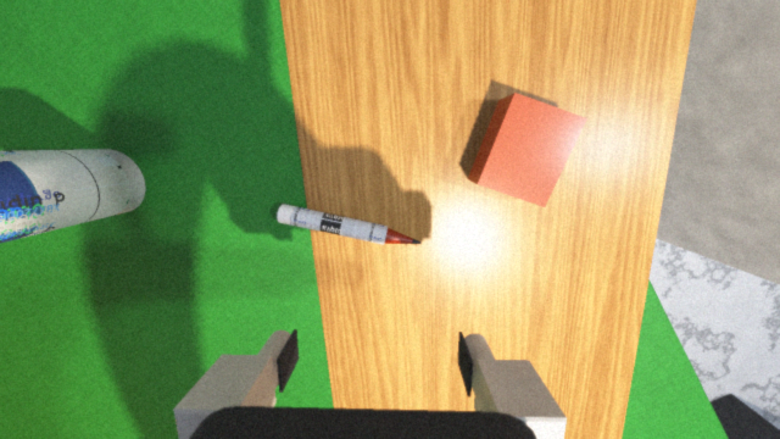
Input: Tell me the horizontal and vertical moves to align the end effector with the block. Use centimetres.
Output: 10.0 centimeters right; 11.0 centimeters up
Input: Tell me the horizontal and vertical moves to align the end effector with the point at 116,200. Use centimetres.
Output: 21.6 centimeters left; 7.0 centimeters up
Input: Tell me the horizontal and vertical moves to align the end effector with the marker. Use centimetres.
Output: 3.5 centimeters left; 4.8 centimeters up
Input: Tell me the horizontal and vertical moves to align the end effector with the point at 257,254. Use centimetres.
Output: 11.8 centimeters left; 1.6 centimeters up
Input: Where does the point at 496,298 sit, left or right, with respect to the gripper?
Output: right
